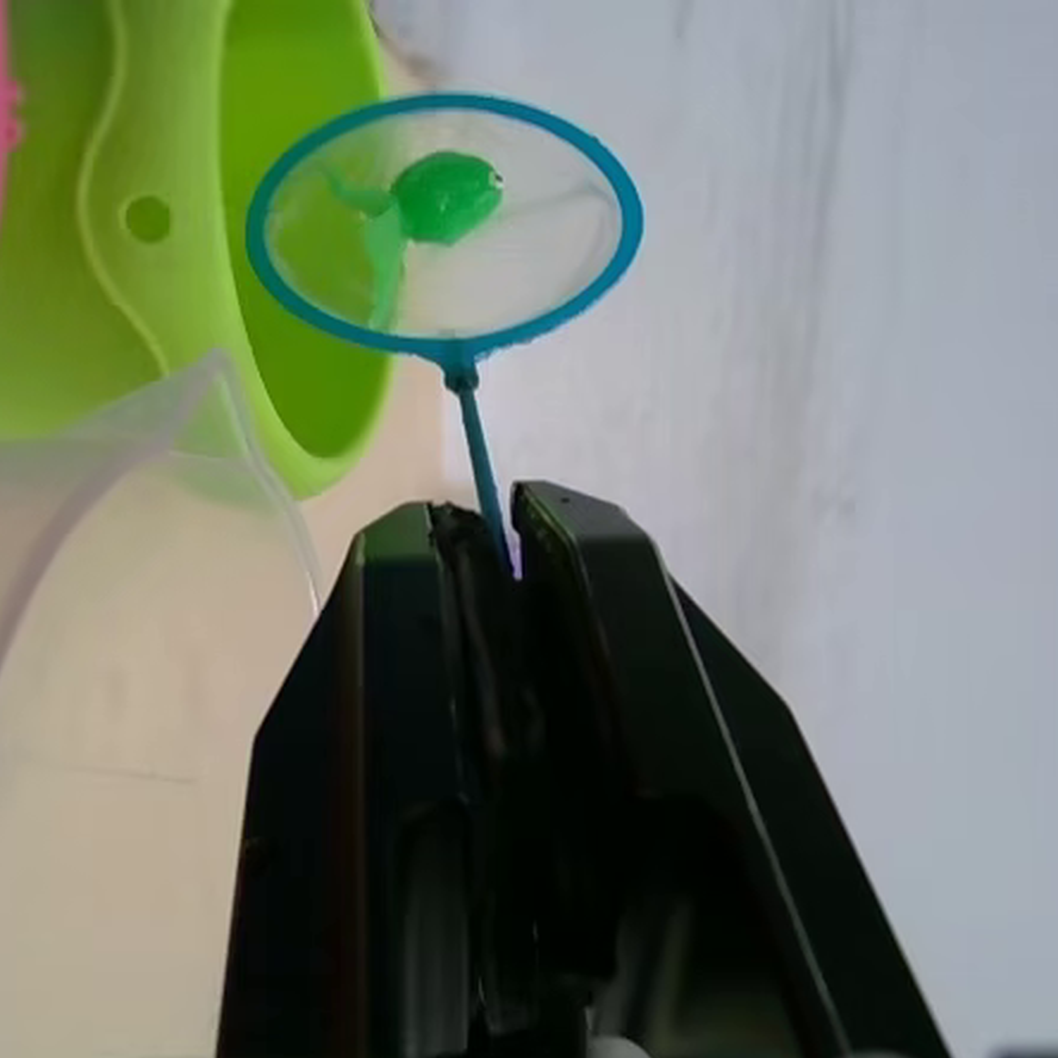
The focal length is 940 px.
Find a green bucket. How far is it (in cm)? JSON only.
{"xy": [156, 108], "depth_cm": 15.8}
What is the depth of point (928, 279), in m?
0.512
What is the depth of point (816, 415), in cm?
54.9
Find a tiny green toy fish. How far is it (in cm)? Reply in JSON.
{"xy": [442, 196], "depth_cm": 16.6}
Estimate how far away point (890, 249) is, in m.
0.514
